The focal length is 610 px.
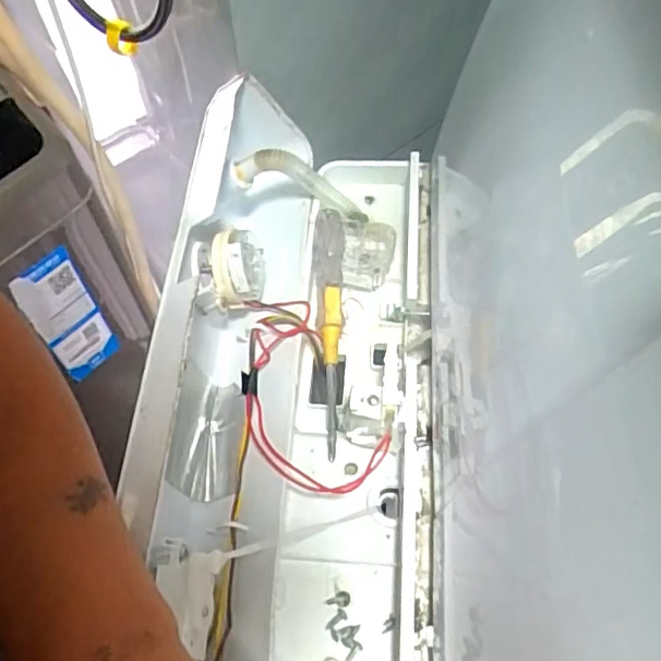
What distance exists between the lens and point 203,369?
18.50 inches

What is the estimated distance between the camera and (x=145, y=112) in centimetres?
140.2

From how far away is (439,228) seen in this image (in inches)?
18.63

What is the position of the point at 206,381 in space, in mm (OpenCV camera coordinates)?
(-94, 39, 463)

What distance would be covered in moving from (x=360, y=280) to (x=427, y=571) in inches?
8.65

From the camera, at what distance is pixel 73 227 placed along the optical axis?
791 mm

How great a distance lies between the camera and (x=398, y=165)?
0.517m

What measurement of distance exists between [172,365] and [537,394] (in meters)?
0.254

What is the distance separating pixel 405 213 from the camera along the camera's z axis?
0.507m

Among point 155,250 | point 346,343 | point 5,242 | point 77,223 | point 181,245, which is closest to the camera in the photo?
point 181,245

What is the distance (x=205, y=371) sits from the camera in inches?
18.51

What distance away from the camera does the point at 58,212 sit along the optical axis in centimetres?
55.9

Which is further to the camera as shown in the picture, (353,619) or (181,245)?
(181,245)

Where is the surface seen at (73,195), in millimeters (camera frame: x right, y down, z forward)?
(-238, -125, 564)

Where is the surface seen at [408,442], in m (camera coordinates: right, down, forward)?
(0.050, 0.072, 0.393)

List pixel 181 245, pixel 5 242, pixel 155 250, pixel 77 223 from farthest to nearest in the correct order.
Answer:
pixel 155 250, pixel 77 223, pixel 5 242, pixel 181 245

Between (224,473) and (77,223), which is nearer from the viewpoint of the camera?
(224,473)

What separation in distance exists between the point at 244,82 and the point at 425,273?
0.212 m

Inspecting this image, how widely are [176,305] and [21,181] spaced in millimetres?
215

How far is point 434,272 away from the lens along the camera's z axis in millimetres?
459

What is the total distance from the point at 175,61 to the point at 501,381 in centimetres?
83.8

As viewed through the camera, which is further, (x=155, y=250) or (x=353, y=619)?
(x=155, y=250)

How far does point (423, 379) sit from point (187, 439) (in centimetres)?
17.2
